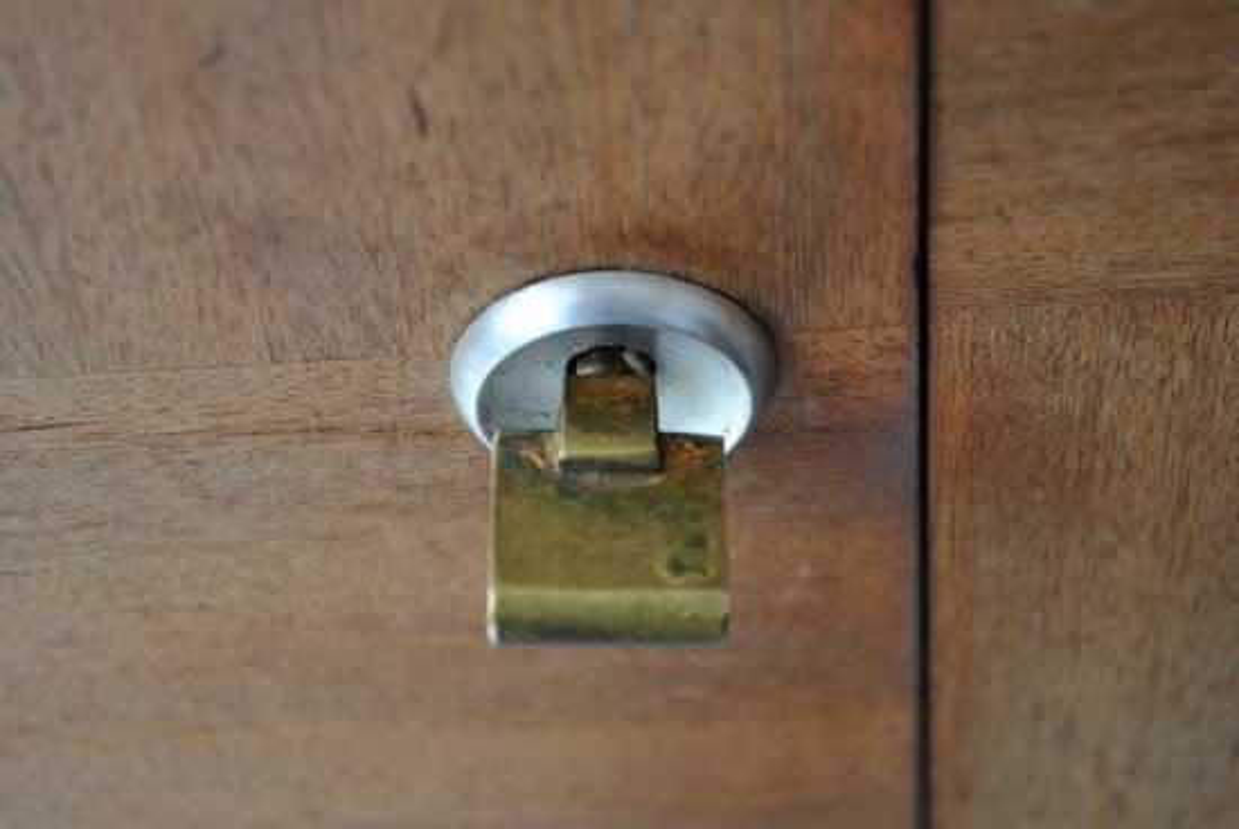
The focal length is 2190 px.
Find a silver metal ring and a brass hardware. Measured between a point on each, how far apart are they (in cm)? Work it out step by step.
Silver metal ring: pixel (627, 316), depth: about 21.4 cm
Brass hardware: pixel (607, 519), depth: about 20.8 cm
Gap in the image plane: about 2.0 cm
Depth gap = 21.4 - 20.8 = 0.6 cm
Distance = sqrt(gap in the image plane^2 + depth gap^2) = sqrt(2.0^2 + 0.6^2) = 2.1 cm
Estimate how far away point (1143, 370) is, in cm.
22.5
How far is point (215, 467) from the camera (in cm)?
23.6
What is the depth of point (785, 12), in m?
0.197
